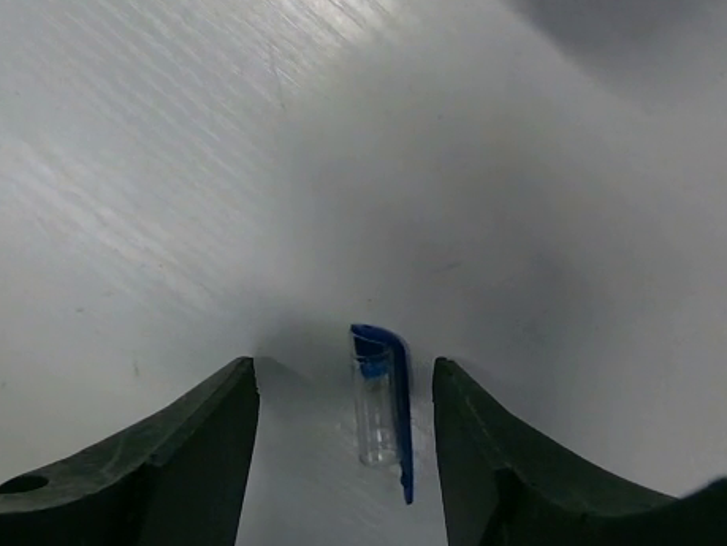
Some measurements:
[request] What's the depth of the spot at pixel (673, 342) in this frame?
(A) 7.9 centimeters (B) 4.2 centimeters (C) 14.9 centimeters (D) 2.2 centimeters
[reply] (C) 14.9 centimeters
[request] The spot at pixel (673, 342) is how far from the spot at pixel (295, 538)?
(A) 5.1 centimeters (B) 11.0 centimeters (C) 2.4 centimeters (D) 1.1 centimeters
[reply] (B) 11.0 centimeters
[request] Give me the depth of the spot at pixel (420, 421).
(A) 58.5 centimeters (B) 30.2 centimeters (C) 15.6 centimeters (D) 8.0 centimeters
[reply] (C) 15.6 centimeters
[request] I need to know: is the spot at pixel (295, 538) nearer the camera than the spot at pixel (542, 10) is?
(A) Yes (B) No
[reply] (B) No
